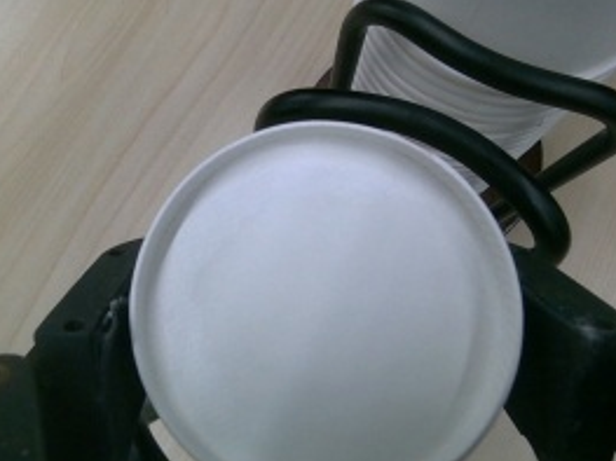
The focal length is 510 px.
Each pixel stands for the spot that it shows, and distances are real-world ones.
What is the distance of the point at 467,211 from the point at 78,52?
0.234 meters

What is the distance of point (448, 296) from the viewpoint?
0.241 feet

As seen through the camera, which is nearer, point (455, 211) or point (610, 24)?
point (455, 211)

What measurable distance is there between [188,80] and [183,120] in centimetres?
2.1

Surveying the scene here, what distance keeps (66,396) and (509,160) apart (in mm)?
77

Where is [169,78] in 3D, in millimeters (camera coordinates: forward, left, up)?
(243, 67, 74)

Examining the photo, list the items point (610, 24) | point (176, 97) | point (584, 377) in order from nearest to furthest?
point (584, 377) < point (610, 24) < point (176, 97)

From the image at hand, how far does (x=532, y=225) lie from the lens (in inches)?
3.29

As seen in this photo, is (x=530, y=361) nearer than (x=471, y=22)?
Yes

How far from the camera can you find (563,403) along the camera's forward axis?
72mm

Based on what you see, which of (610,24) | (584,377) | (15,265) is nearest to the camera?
(584,377)

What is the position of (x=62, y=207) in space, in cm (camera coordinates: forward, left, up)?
(22.4, 11.3, 1.1)

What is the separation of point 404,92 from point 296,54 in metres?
0.120

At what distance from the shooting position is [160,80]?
0.796 feet

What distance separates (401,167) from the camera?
0.249ft

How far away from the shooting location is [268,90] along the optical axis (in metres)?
0.244

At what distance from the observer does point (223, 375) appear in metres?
0.071

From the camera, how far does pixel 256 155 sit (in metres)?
0.076

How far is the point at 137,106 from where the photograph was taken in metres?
0.239

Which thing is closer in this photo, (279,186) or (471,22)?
(279,186)

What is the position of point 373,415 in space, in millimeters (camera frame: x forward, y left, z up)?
(70, -9, -25)

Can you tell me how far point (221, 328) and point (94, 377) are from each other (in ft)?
0.060

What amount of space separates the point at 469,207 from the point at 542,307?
0.018m
